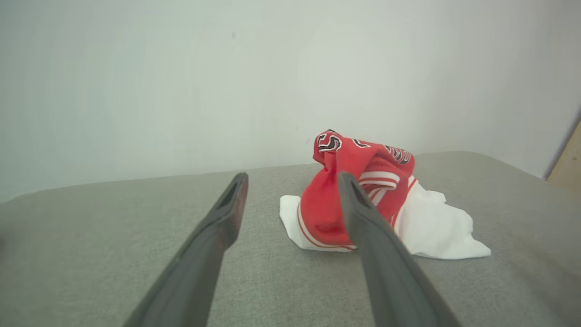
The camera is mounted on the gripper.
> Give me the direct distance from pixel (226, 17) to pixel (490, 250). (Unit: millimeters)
595
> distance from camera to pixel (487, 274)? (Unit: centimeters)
22.4
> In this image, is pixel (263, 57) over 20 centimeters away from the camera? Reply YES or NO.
YES
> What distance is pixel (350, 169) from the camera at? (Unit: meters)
0.220
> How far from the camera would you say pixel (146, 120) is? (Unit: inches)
19.2
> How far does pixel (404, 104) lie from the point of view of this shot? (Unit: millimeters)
643
